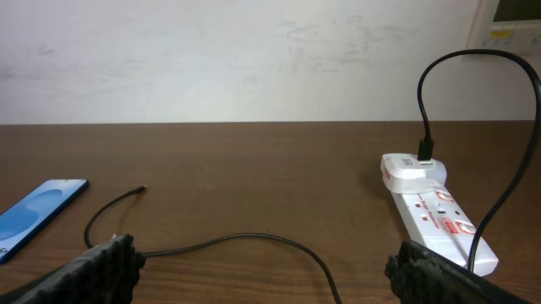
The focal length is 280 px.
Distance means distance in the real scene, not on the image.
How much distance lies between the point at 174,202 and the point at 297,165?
203 mm

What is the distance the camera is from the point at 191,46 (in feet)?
1.856

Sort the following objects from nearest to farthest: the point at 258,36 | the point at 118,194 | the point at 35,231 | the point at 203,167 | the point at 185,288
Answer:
the point at 185,288, the point at 35,231, the point at 118,194, the point at 203,167, the point at 258,36

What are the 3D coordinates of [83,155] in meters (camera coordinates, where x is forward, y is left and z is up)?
(0.535, 0.363, -0.009)

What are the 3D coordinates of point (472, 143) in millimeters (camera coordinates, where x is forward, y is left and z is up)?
(504, -380, 15)

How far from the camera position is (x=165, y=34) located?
55.9 centimetres

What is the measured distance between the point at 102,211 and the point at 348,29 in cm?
52.1

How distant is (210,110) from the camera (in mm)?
631

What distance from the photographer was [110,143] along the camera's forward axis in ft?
1.886

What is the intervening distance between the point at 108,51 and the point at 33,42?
16.8 centimetres

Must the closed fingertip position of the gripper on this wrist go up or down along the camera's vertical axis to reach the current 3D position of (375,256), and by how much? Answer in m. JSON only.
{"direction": "down", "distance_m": 0.079}

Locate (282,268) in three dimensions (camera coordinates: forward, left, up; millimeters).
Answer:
(289, -16, -124)

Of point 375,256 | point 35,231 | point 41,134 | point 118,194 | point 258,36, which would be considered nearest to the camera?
point 375,256

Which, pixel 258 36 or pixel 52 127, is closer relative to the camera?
pixel 258 36

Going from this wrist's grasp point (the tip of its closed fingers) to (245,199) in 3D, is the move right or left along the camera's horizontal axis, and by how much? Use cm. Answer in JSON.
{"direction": "left", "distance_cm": 3.2}

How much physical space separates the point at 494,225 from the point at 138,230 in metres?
0.435

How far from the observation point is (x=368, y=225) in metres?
0.337

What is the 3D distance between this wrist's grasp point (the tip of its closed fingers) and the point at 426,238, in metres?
0.255

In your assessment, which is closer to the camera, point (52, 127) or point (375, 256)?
point (375, 256)

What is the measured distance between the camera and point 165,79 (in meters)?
0.606

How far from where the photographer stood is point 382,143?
51.7cm

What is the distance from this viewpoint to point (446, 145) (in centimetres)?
49.9

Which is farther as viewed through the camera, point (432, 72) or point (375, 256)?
point (432, 72)

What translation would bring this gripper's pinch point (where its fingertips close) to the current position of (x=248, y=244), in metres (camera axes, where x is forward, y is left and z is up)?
(0.224, 0.022, -0.074)

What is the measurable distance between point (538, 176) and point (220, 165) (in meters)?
0.489

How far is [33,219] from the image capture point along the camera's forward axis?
0.360 meters

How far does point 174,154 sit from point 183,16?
0.901 feet
